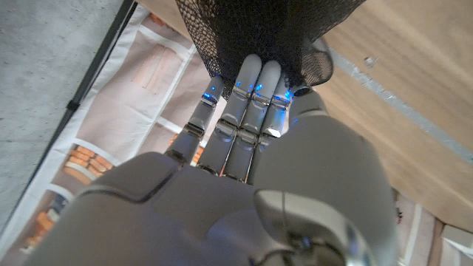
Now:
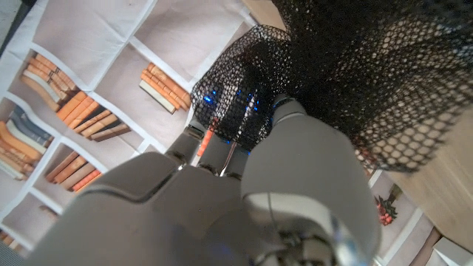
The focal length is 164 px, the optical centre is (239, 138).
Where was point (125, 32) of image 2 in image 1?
[152, 114]
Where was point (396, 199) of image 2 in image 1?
[397, 200]
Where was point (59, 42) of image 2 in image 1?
[97, 133]
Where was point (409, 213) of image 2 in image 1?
[411, 210]
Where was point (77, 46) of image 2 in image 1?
[112, 133]
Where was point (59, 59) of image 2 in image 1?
[97, 146]
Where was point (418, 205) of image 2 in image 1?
[415, 201]
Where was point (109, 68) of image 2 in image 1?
[140, 145]
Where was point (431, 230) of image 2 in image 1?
[434, 220]
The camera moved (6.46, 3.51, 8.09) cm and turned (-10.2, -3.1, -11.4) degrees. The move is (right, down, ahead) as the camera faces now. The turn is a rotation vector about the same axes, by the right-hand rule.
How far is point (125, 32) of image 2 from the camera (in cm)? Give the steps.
Same point in image 1: (152, 114)
Lens distortion: small, but non-square pixels can throw off triangulation
Depth ≈ 37.8 cm
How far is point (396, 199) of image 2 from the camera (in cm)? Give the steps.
Same point in image 1: (397, 200)
Lens distortion: small, but non-square pixels can throw off triangulation
Depth ≈ 44.4 cm
